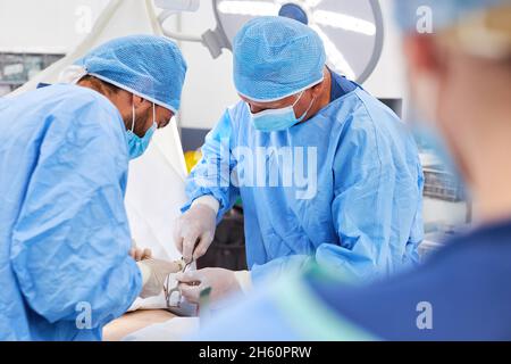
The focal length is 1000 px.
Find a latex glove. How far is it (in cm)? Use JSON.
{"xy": [214, 282], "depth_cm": 250.2}
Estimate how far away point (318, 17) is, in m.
2.698
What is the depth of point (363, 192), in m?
2.427
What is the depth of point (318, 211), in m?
2.568
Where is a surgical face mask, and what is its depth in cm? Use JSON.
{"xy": [278, 117], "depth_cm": 260.6}
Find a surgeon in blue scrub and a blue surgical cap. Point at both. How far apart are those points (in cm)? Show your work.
Surgeon in blue scrub: pixel (302, 170), depth ≈ 257.5 cm
Blue surgical cap: pixel (141, 67), depth ≈ 242.6 cm
Difference across the image ≈ 46.8 cm
Depth difference = 257.5 - 242.6 = 14.9 cm
Distance = sqrt(difference across the image^2 + depth difference^2) = sqrt(46.8^2 + 14.9^2) = 49.1 cm
